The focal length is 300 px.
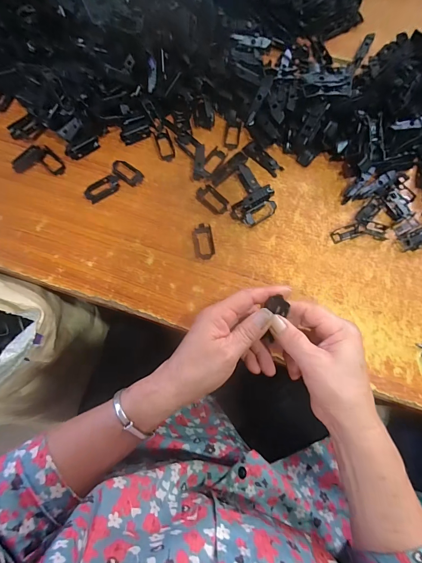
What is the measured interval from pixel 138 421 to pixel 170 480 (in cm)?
8.5

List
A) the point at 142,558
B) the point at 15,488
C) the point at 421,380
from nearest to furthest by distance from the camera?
the point at 142,558, the point at 15,488, the point at 421,380

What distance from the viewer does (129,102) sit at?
431mm

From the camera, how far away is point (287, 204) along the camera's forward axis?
424mm

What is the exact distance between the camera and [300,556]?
0.25 metres

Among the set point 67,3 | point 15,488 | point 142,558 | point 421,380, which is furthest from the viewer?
point 67,3

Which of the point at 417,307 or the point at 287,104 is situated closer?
the point at 417,307

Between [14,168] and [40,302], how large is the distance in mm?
203

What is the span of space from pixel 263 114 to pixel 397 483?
45.1 centimetres

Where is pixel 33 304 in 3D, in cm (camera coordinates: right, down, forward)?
(-21.6, 2.8, 36.8)

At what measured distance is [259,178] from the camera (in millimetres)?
440

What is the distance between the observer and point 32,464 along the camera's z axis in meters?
0.26

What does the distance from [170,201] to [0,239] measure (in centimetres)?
23.0

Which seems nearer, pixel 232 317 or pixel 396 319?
pixel 232 317

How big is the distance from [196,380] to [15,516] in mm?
175

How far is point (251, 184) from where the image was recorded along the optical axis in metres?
0.42

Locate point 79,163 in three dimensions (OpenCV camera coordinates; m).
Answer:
(-0.193, -0.173, 0.443)

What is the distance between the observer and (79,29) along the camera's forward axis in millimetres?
417

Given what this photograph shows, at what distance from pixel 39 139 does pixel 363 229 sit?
487mm

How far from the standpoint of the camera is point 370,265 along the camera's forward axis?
0.40m

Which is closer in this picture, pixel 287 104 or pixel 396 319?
pixel 396 319

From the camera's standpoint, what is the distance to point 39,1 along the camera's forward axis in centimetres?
42.9

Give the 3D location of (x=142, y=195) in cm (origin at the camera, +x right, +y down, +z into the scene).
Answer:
(-9.6, -12.1, 42.6)
